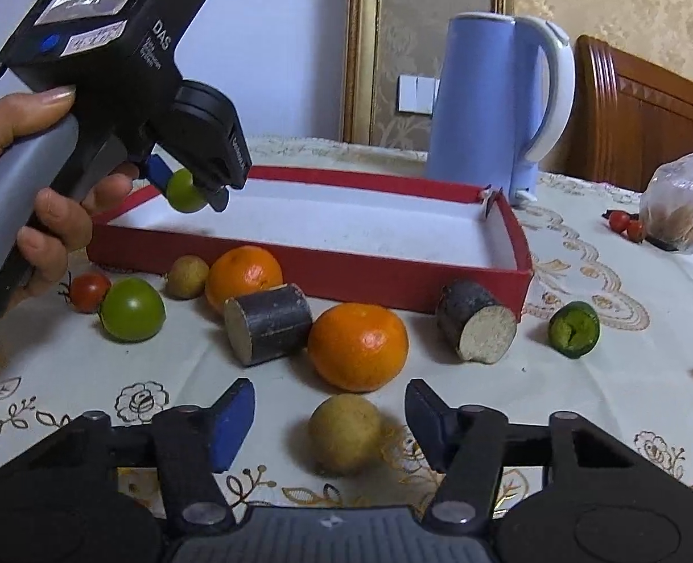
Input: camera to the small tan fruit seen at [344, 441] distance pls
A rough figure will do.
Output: 141 millimetres
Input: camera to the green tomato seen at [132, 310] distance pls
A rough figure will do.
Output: 197 millimetres
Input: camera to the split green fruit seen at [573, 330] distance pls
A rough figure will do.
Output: 219 millimetres
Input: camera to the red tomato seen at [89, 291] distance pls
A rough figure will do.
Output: 221 millimetres
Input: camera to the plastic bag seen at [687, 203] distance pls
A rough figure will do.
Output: 360 millimetres
